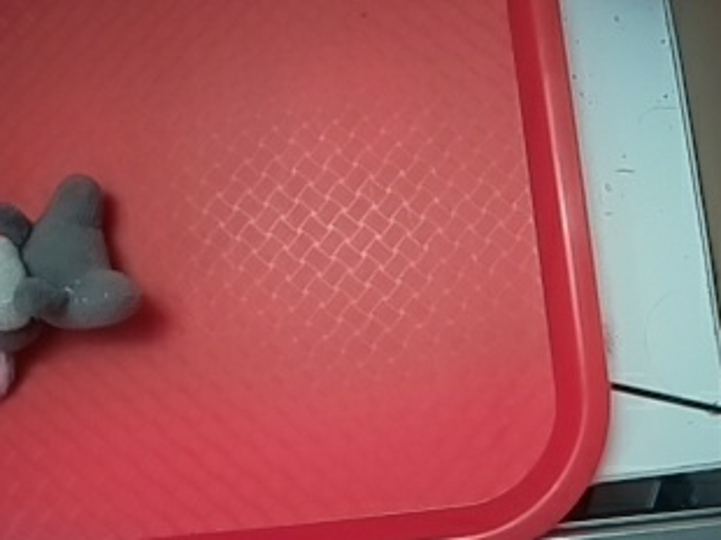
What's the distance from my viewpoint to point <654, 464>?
About 10 inches
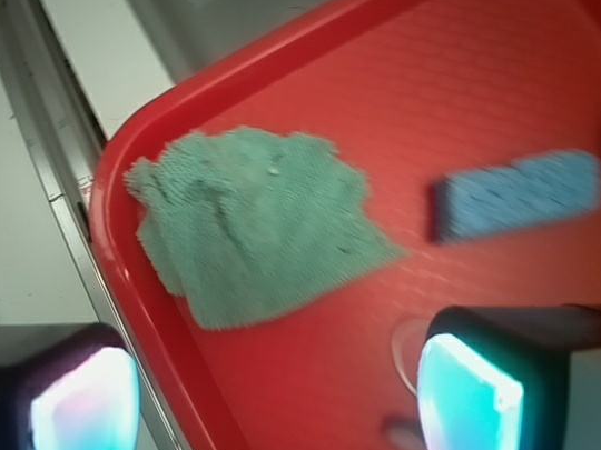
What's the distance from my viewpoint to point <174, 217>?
About 6 inches
